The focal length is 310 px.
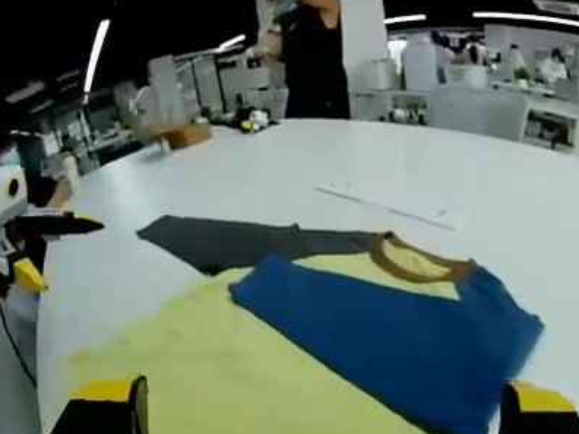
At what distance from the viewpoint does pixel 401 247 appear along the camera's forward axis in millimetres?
375

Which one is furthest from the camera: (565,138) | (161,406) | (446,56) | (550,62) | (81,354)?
(550,62)

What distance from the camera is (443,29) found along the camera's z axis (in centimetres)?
466.0

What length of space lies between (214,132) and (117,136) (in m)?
4.01

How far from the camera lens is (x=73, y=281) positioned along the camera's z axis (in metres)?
0.46

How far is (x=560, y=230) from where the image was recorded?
0.33 metres

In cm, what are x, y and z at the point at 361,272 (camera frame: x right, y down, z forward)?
(8.3, 6.4, 34.6)

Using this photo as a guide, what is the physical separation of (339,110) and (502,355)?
1.66 metres

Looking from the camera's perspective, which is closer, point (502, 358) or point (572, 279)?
point (502, 358)

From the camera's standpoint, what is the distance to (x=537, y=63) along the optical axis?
3.97 metres

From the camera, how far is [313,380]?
23.2cm

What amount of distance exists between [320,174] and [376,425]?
55.8 centimetres

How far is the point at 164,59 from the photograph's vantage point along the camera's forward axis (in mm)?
4737

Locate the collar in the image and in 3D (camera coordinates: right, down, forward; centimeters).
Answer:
(420, 259), at (15.5, 4.9, 34.4)

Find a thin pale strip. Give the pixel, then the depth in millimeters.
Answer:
(398, 203), 494 millimeters

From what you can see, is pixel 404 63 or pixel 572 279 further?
pixel 404 63

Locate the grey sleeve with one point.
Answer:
[228,243]

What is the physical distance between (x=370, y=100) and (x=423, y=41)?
0.91 m

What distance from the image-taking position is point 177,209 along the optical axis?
2.164 feet

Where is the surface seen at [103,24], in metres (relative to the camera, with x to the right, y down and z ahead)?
(-2.658, -2.733, 3.136)
